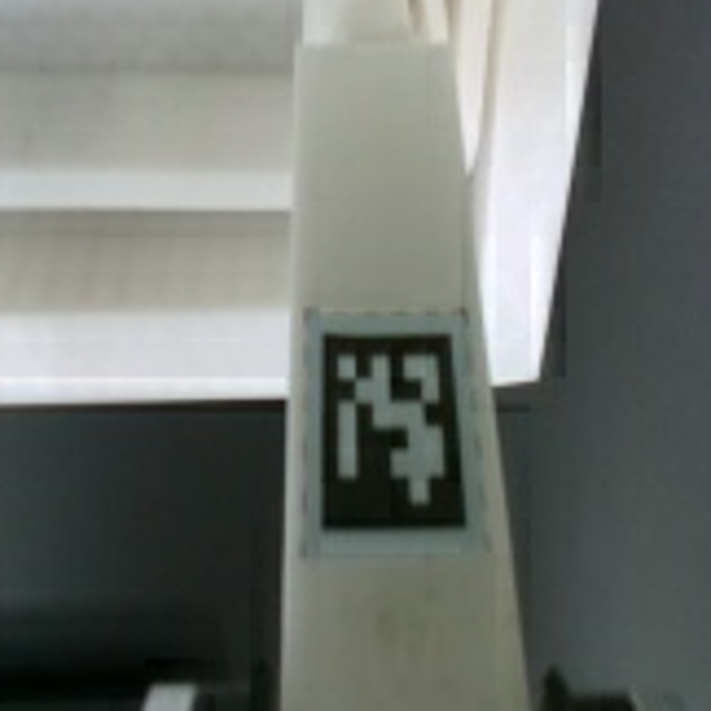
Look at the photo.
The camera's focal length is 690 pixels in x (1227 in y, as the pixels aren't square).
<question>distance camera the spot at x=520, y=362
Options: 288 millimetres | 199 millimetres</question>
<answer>199 millimetres</answer>
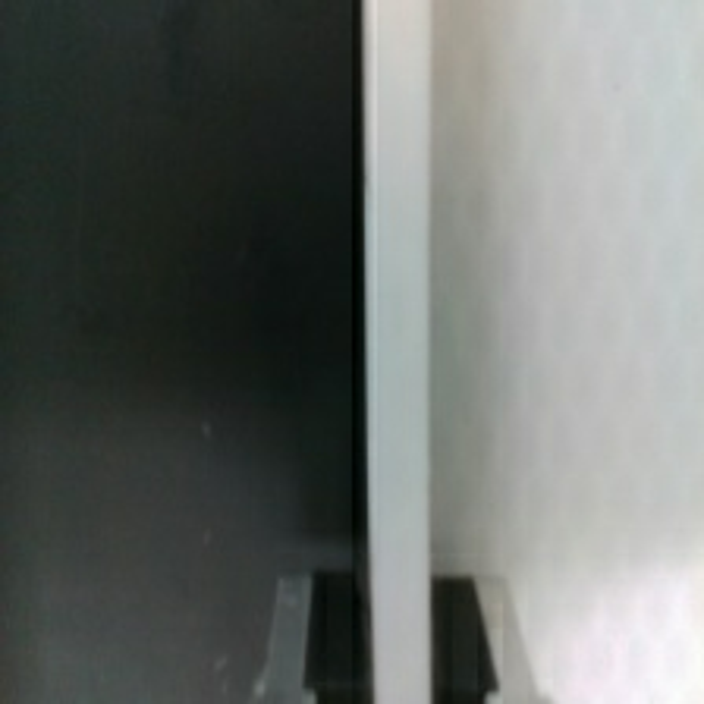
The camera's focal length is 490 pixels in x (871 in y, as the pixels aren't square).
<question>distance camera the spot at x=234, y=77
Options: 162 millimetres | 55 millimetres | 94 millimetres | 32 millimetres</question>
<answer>94 millimetres</answer>
